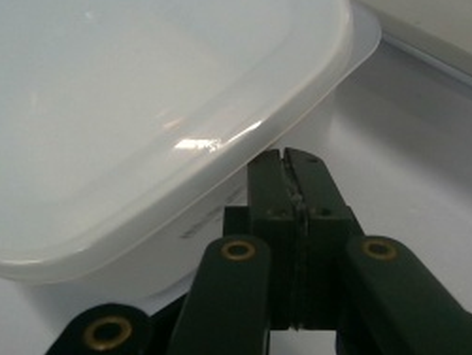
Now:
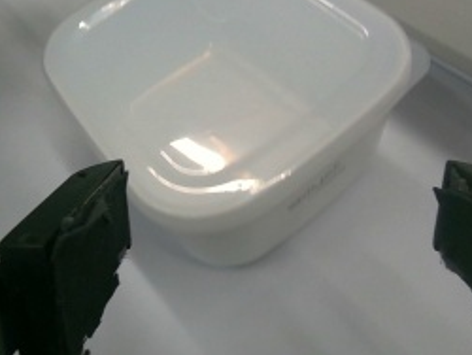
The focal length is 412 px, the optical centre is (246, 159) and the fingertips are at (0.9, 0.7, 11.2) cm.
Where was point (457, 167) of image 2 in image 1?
[288, 153]
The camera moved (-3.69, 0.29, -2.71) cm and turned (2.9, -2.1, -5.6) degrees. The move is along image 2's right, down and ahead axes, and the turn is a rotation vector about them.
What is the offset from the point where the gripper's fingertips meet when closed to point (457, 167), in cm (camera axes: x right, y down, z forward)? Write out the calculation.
In image 1: (288, 153)
Lens distortion: small
With the camera's turn undone = (288, 153) rotated by (-2.9, 2.1, 5.6) degrees = (303, 179)
Shift in x = 303 - 457 = -154 px
Pixels from centre = 303 - 246 = 57 px
Depth = (focal length × move right - pixels from centre × move ahead) / shift = (412 × (-3.69) - 57 × (-2.71)) / (-154) = (-1520.28 - (-154.47)) / (-154) = -1365.81 / (-154) = 8.9 cm
Right of the camera = (x - centre x) × depth / focal length = (457 - 246) × 8.9 / 412 = 4.6 cm
Down from the camera = (y - centre y) × depth / focal length = (167 - 159) × 8.9 / 412 = 0.2 cm
Offset = (right, down, depth) - fingertips = (4.6, 0.2, 8.9) - (0.9, 0.7, 11.2) = (3.7, -0.5, -2.3) cm
If I closed now, would that point be between the fingertips? maybe
